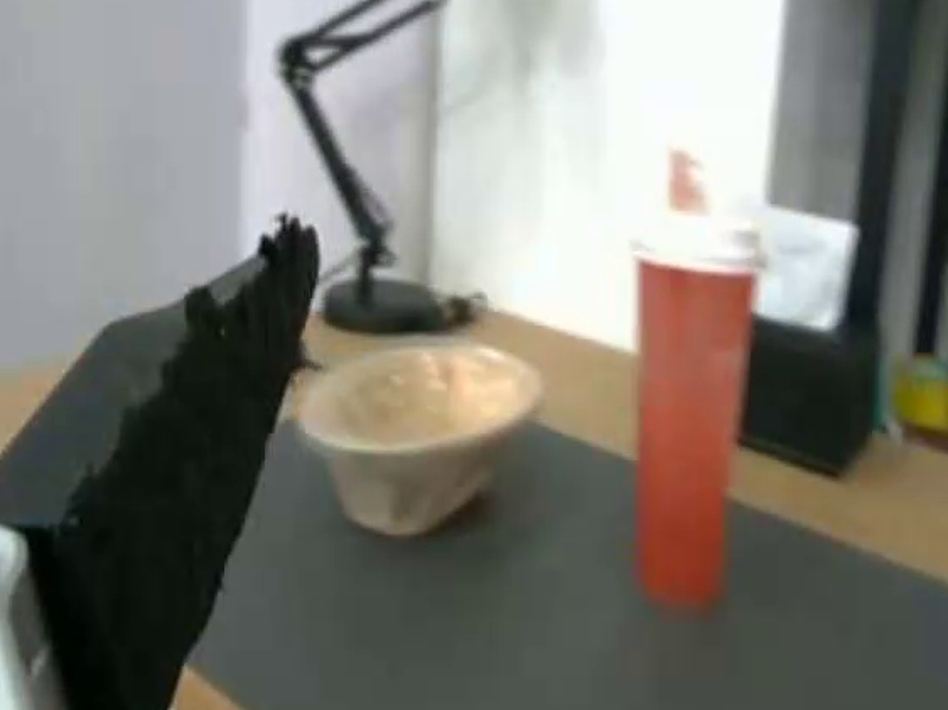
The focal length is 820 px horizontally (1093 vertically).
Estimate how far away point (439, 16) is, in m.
1.21
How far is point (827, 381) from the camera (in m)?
0.76
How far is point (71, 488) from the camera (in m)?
0.07
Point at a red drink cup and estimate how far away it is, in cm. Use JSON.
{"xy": [699, 272], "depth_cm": 50.2}
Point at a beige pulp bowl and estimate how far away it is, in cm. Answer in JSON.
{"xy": [405, 407], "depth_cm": 66.9}
